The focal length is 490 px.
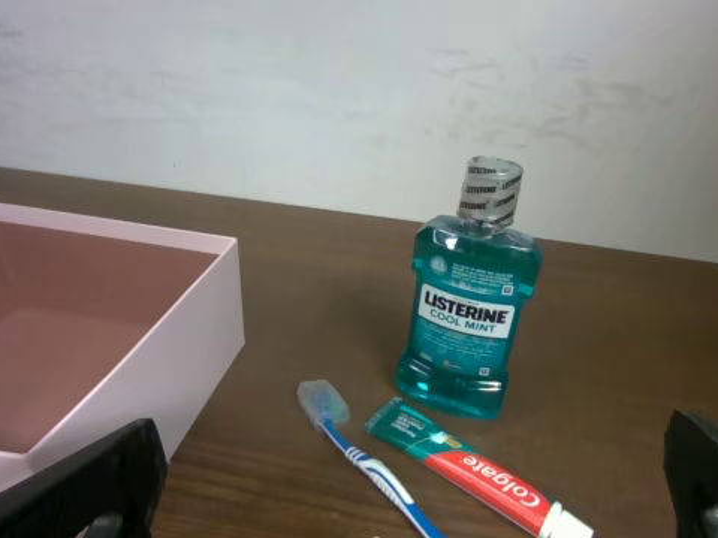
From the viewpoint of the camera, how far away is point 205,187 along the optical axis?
660 millimetres

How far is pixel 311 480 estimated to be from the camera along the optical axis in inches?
11.25

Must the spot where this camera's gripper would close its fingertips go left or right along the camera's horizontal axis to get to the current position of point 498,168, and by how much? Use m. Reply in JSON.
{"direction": "right", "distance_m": 0.068}

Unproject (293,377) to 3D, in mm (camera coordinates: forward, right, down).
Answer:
(362, -47, 80)

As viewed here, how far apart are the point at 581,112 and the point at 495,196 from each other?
356 mm

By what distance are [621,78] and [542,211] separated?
17.2cm

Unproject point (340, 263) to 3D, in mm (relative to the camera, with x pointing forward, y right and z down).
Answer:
(517, -18, -6)

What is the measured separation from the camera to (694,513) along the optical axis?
77mm

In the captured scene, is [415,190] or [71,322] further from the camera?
[415,190]

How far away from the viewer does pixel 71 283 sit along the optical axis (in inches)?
15.44

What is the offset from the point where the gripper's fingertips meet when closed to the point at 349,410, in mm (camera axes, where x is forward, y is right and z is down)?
(232, -13, 60)

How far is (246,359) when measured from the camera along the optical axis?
377 millimetres

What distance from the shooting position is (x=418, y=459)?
7.5 cm

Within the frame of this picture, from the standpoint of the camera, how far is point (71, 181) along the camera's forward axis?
671 millimetres

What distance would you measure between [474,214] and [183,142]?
1.592 ft

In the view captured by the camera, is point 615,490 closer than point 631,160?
Yes

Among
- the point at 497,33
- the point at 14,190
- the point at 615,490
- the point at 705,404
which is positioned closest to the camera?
the point at 615,490

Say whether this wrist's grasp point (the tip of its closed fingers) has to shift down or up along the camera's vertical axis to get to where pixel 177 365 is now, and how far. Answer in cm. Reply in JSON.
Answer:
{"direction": "down", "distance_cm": 2.2}

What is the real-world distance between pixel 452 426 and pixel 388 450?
5.2cm

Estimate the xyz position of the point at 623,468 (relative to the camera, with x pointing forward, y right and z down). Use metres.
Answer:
(0.301, 0.172, 0.130)

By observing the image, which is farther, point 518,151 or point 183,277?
point 518,151

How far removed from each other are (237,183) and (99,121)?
188 mm

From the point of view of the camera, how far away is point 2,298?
0.394m

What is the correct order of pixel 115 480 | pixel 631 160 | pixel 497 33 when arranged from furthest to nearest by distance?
1. pixel 631 160
2. pixel 497 33
3. pixel 115 480

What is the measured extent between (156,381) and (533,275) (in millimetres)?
215

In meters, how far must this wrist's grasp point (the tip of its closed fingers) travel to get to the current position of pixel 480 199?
0.192

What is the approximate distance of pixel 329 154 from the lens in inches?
23.98
